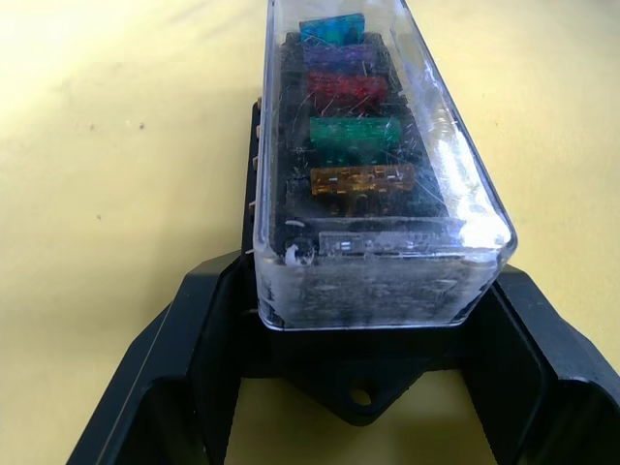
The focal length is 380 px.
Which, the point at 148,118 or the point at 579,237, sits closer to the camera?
the point at 579,237

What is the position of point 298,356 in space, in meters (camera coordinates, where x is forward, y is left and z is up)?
(0.075, 0.002, -0.025)

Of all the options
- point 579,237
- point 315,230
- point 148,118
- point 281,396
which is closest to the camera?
point 315,230

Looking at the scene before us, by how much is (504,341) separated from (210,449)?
0.054m

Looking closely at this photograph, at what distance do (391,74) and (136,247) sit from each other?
8.7 cm

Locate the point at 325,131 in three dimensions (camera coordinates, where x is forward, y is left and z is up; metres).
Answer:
(0.081, -0.003, 0.021)

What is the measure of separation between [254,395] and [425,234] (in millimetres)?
50

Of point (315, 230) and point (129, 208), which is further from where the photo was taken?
point (129, 208)

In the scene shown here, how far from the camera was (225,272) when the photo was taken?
7.4cm

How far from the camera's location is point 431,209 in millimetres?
64

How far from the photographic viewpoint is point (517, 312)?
64mm

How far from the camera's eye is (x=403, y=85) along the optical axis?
0.302 feet

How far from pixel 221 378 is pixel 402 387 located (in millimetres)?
35

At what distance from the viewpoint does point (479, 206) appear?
64mm

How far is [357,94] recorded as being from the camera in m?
0.090

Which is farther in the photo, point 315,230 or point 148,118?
point 148,118

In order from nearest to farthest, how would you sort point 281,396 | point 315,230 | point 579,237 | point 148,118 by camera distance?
point 315,230, point 281,396, point 579,237, point 148,118

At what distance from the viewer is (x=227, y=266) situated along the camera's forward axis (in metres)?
0.075

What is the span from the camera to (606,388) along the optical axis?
0.054 m

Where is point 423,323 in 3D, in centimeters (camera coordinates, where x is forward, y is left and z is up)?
(7.0, -2.1, -1.7)

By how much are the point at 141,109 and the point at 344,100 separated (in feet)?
0.355

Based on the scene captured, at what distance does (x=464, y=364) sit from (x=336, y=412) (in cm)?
2.8

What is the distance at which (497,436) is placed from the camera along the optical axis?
0.068m
